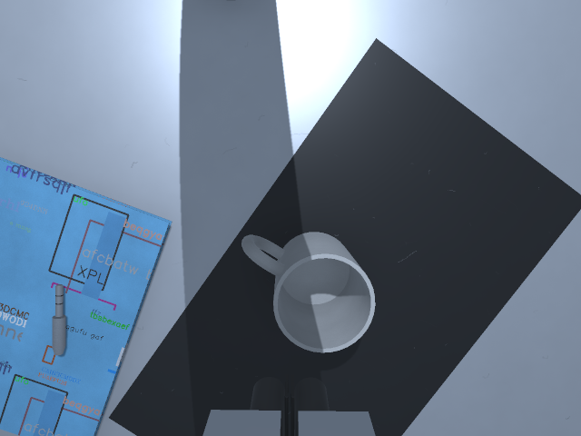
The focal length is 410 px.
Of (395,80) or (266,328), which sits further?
(266,328)

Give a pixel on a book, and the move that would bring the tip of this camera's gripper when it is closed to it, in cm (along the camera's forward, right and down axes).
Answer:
(97, 298), offset (23.0, -17.8, 0.6)

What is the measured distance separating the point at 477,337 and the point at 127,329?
13.21 inches

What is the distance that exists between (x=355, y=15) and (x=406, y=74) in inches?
2.69

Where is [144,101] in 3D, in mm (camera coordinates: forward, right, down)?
(370, -131, -105)

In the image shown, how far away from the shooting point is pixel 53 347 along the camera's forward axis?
0.375 m

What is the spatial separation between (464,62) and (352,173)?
141 mm

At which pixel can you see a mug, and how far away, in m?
(316, 290), 0.389 m

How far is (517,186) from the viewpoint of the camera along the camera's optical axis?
38.4 cm

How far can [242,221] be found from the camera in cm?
38.4

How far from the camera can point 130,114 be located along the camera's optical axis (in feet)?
1.219

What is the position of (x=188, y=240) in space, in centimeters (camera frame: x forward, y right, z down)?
(38.6, -9.6, 2.1)

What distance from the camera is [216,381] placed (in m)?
0.402

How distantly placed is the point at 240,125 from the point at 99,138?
128 millimetres

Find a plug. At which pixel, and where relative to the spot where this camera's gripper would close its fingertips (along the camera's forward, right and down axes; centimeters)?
(59, 322), offset (22.2, -20.9, 2.7)

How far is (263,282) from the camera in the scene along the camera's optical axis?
39.1cm

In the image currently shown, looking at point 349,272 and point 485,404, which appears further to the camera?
point 485,404

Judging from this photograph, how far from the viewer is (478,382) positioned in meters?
0.407

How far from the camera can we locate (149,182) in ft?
1.243

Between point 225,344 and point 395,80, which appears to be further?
point 225,344
